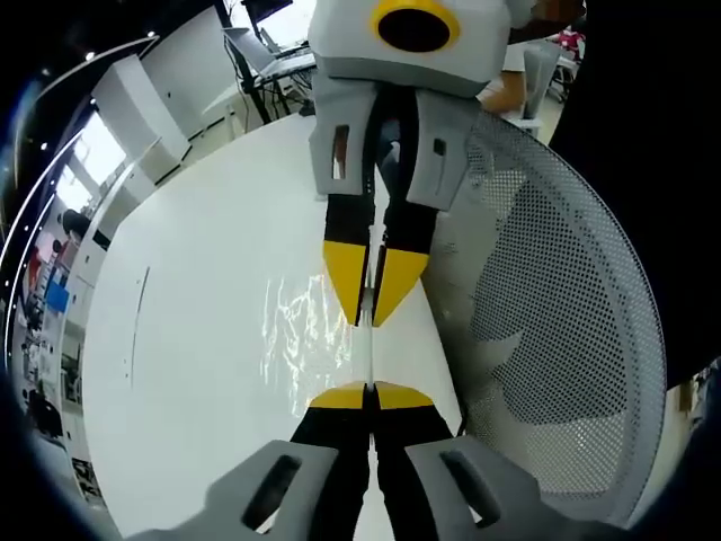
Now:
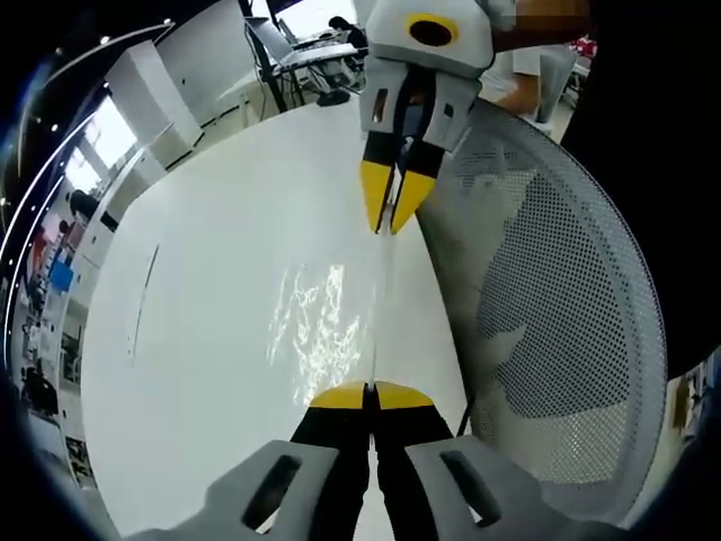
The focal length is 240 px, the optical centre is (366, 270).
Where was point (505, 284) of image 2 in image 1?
[495, 288]
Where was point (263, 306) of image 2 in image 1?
[252, 321]
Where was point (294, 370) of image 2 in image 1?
[286, 385]
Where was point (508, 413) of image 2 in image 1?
[504, 419]
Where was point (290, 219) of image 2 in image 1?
[275, 232]
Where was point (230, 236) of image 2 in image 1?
[217, 251]
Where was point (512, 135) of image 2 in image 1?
[495, 134]
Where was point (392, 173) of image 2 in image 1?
moved
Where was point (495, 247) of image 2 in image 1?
[483, 250]
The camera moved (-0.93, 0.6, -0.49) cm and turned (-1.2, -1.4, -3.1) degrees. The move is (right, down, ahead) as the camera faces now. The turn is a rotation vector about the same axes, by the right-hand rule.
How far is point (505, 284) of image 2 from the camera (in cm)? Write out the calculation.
Same point in image 1: (495, 288)
Lens distortion: too large to triangulate
Depth ≈ 21.3 cm
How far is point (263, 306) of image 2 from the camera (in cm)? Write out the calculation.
Same point in image 1: (252, 321)
Lens distortion: too large to triangulate
Depth ≈ 28.9 cm
